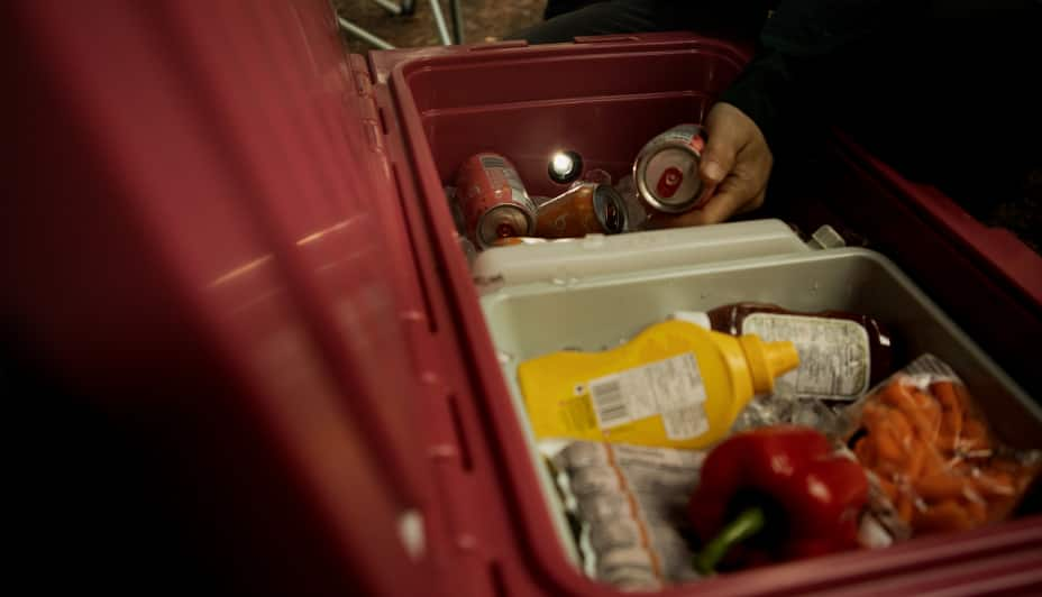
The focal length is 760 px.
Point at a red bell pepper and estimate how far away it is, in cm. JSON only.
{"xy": [775, 498], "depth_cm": 42.1}
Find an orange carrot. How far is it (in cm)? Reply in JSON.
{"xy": [941, 517], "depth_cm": 43.7}
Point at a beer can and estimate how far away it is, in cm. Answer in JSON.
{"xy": [493, 200], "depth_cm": 67.8}
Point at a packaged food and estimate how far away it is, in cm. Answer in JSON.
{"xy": [652, 386], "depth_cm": 49.4}
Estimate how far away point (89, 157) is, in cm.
27.7
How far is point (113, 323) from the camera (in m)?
0.281
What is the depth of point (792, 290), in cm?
61.0
